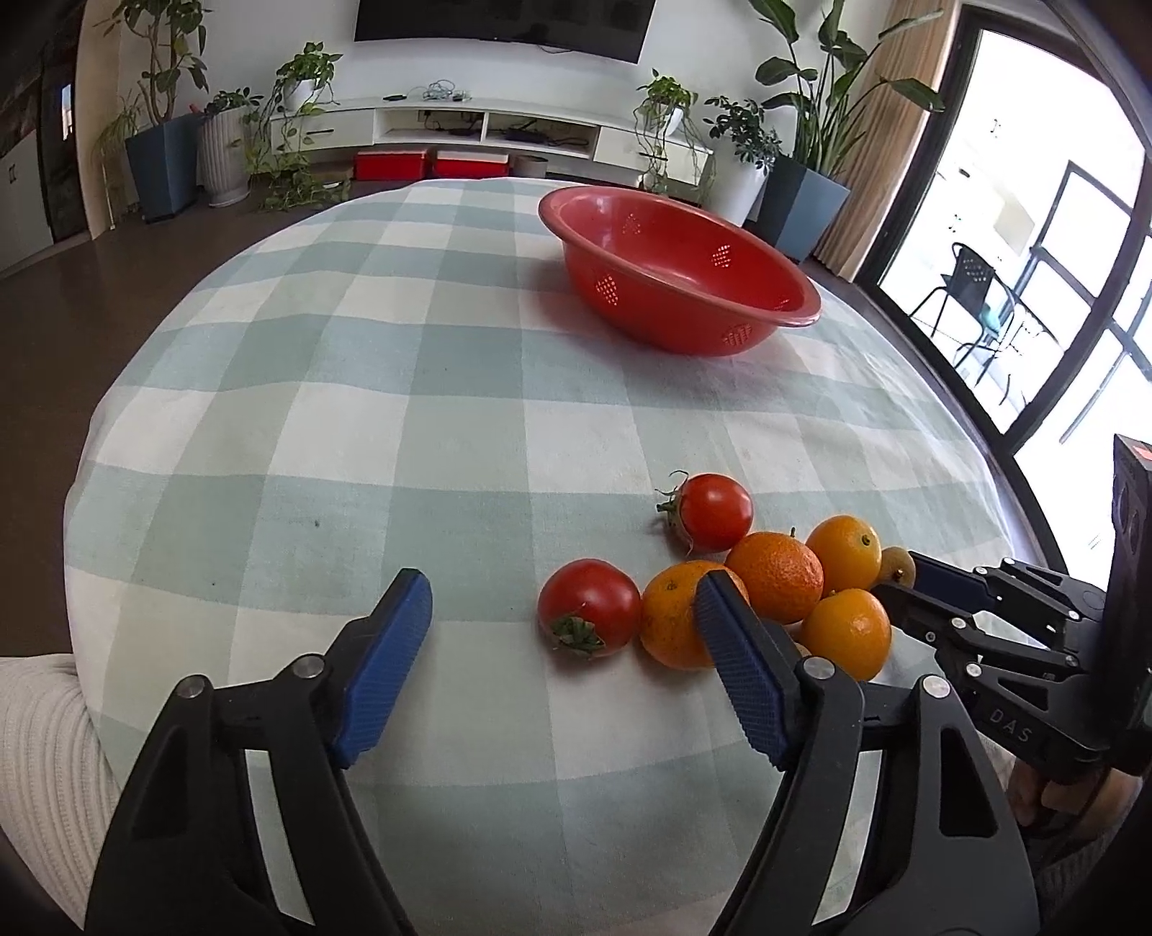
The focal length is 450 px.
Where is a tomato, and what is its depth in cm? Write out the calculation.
Location: (590, 605)
Edge pixels: (554, 572), (626, 644)
Size in pixels = sqrt((626 - 554)^2 + (644 - 572)^2) = 102 px
Actual size ≈ 3.0 cm
Depth = focal length * actual size / size in pixels = 450 * 3.0 / 102 = 13.2 cm
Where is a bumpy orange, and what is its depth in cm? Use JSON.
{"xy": [782, 573], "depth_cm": 13.5}
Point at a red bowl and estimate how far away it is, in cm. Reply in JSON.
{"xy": [666, 287], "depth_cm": 19.3}
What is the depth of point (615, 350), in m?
0.247
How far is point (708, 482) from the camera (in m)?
0.160
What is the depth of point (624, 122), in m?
1.619
